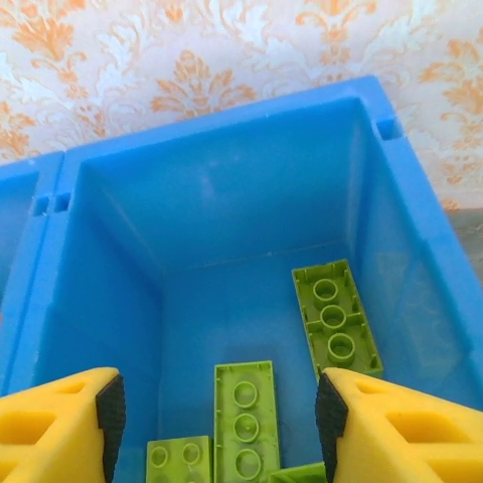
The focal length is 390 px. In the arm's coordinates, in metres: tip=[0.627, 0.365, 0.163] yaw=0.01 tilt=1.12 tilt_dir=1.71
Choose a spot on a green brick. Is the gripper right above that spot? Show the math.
Green brick: pixel (246, 418)
Spot straight below the gripper: (286, 459)
Offset right in the picture ≈ -0.018 m
Offset up in the picture ≈ 0.018 m
Picture right, in the arm's axes = (cos(yaw), sin(yaw)) = (cos(0.01), sin(0.01)) = (1.000, 0.010)
Picture up, in the arm's axes = (-sin(yaw), cos(yaw)) = (-0.010, 1.000)
Move = offset right × picture right + offset up × picture up = -0.018 × (1.000, 0.010) + 0.018 × (-0.010, 1.000) = (-0.018, 0.018) m
Goal = tip + move = (0.627, 0.365) + (-0.018, 0.018) = (0.609, 0.383) m
Length of the move = √((-0.018)² + 0.018²) = 0.025 m
Lined up (within 0.02 m)? 0.025 ≥ 0.02, so no
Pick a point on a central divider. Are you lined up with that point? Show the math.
Central divider: pixel (44, 262)
Spot straight below the gripper: (286, 459)
Offset right in the picture ≈ -0.077 m
Offset up in the picture ≈ 0.060 m
Picture right, in the arm's axes = (cos(yaw), sin(yaw)) = (cos(0.01), sin(0.01)) = (1.000, 0.010)
Picture up, in the arm's axes = (-sin(yaw), cos(yaw)) = (-0.010, 1.000)
Move = offset right × picture right + offset up × picture up = -0.077 × (1.000, 0.010) + 0.060 × (-0.010, 1.000) = (-0.078, 0.059) m
Goal = tip + move = (0.627, 0.365) + (-0.078, 0.059) = (0.549, 0.424) m
Length of the move = √((-0.078)² + 0.059²) = 0.098 m
Lined up (within 0.02 m)? 0.098 ≥ 0.02, so no
